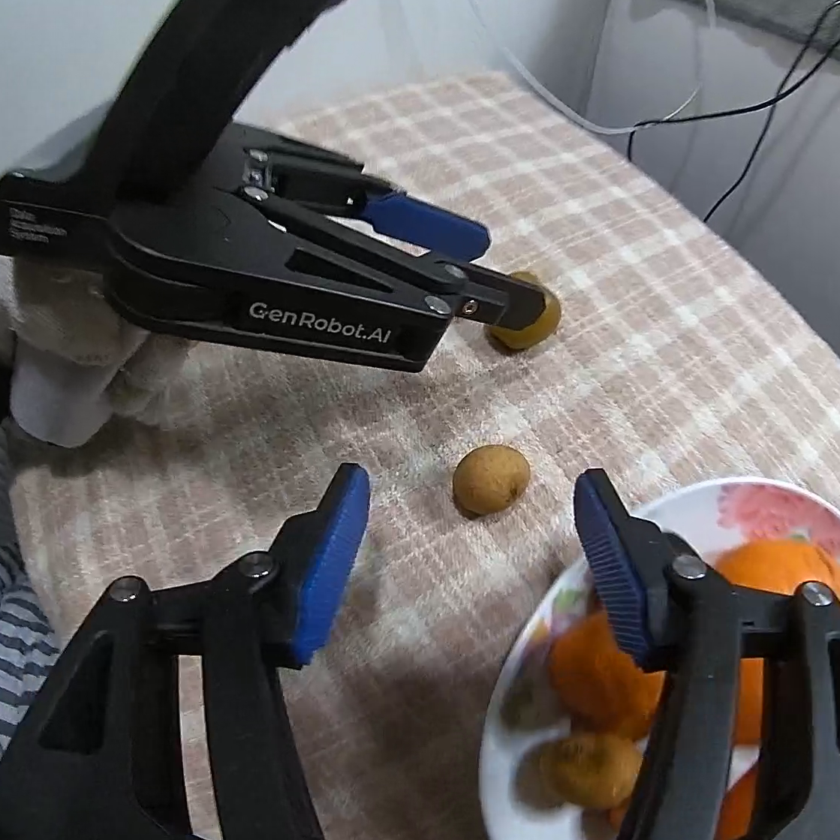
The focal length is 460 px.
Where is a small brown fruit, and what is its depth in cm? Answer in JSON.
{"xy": [492, 480], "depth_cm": 15.3}
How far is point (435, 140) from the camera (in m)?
0.304
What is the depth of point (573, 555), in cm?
15.9
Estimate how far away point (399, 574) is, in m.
0.151
